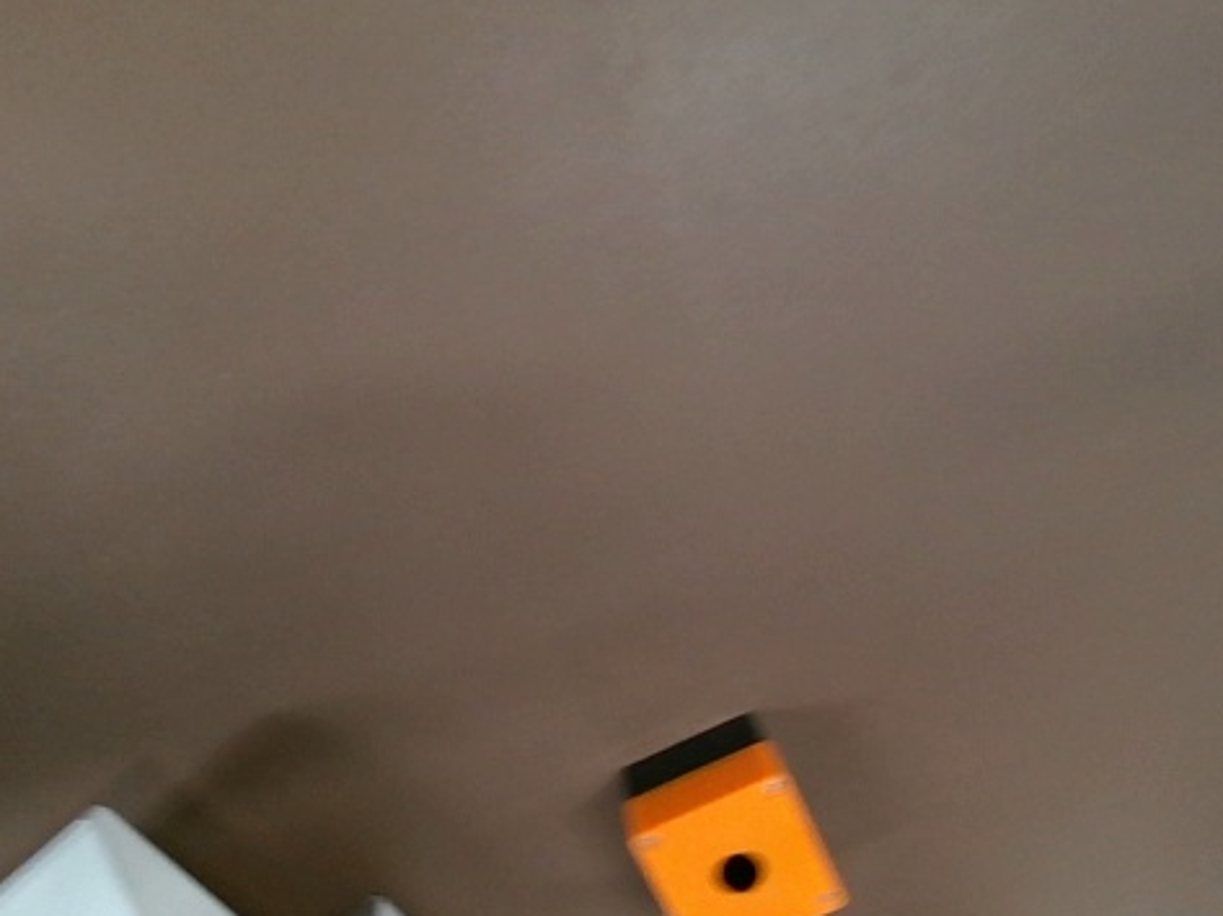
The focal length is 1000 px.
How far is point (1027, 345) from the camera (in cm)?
43.5
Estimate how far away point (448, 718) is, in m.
0.481
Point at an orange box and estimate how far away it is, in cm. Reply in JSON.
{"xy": [730, 855], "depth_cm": 46.0}
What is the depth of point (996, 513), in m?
0.460
